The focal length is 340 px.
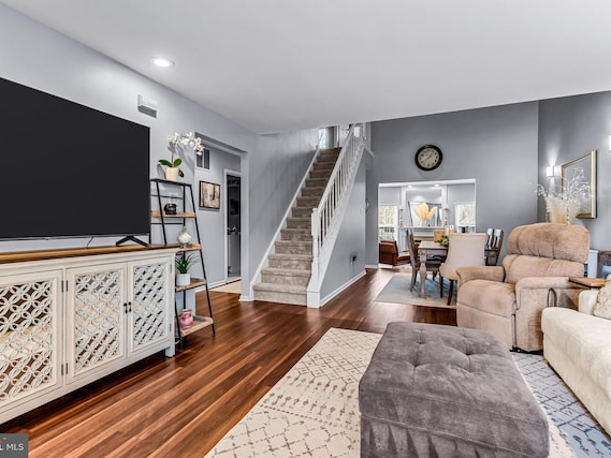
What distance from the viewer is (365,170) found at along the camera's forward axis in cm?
740

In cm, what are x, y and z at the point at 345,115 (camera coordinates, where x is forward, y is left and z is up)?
(406, -48, 137)

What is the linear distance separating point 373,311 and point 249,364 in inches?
80.3

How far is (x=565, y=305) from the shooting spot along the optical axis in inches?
110

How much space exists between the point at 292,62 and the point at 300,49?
0.21 meters

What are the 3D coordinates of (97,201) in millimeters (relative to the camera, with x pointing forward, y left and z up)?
(2314, 1462, 196)

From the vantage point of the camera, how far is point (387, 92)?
3376mm

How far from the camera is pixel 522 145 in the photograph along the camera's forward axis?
22.8 feet

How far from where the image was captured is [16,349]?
5.53ft

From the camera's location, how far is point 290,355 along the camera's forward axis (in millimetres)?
2814

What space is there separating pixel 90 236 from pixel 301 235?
352 cm

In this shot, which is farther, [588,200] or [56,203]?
[588,200]

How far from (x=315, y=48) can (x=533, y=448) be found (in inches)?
103

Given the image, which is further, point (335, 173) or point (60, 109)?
point (335, 173)

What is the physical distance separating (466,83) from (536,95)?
34.8 inches

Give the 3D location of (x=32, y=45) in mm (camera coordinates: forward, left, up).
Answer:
(2126, 1767, 1189)

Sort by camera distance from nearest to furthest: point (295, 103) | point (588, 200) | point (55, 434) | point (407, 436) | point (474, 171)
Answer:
point (407, 436) → point (55, 434) → point (295, 103) → point (588, 200) → point (474, 171)

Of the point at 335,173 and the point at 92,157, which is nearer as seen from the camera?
the point at 92,157

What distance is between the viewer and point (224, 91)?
3295 mm

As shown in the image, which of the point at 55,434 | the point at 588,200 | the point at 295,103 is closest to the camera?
the point at 55,434

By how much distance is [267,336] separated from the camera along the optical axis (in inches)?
129

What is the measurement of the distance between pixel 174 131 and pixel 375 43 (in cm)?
201

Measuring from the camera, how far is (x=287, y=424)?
1.84 m
